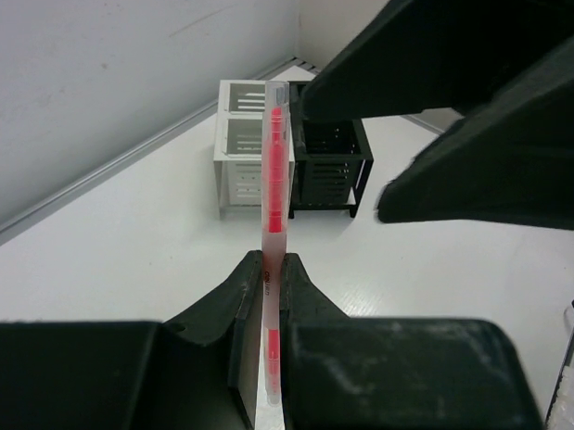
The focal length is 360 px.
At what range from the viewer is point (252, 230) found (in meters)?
0.562

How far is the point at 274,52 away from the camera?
0.881 metres

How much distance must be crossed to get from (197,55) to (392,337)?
76.9cm

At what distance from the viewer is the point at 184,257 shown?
1.721 feet

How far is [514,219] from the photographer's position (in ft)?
0.347

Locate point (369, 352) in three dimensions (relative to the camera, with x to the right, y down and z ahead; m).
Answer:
(0.008, 0.013, 0.033)

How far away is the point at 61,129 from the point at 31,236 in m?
0.176

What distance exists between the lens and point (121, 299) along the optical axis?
0.477 metres

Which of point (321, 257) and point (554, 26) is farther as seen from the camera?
point (321, 257)

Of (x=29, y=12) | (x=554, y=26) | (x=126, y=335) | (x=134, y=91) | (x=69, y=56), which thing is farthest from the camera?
(x=134, y=91)

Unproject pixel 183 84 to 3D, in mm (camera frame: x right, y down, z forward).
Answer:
(-205, -257, 717)

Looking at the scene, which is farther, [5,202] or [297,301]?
[5,202]

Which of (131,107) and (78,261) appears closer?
(78,261)

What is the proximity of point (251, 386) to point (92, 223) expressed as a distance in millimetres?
535

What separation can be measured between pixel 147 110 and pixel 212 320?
0.690 metres

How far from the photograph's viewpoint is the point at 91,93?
58.2cm

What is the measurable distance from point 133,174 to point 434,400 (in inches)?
25.76

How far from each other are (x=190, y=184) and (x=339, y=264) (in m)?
0.282

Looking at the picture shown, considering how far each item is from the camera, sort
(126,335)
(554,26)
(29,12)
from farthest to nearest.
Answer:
(29,12)
(554,26)
(126,335)

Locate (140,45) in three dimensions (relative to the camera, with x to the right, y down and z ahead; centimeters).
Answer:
(-24.6, -28.4, 60.7)

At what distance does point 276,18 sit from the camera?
2.709ft

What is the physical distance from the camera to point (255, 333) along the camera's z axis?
114mm

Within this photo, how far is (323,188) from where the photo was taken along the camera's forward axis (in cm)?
54.4
